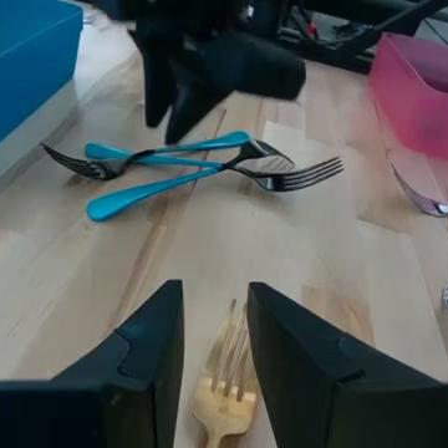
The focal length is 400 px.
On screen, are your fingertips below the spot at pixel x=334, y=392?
No.
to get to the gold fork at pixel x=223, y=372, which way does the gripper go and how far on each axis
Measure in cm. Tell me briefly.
Estimate: 1.1 cm to the right, 8.0 cm down and 6.6 cm forward.
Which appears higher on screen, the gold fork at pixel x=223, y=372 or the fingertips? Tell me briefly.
In the camera image, the fingertips appear higher than the gold fork at pixel x=223, y=372.
